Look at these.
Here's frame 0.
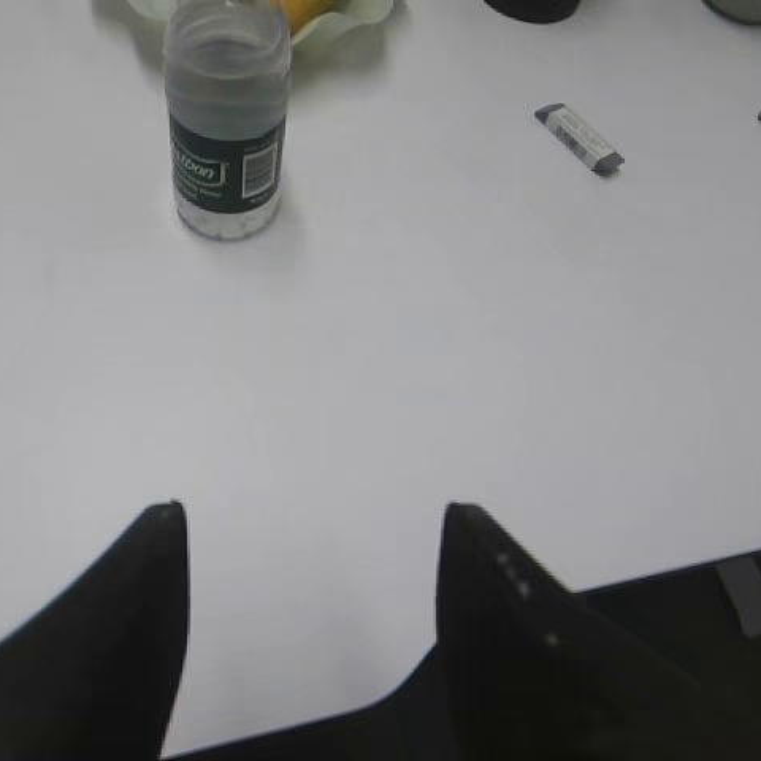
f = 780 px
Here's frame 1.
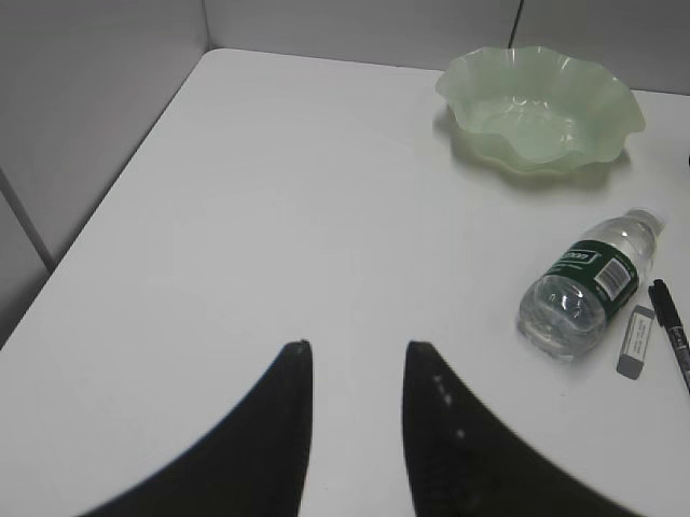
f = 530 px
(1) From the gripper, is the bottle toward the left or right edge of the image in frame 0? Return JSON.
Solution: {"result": "left"}
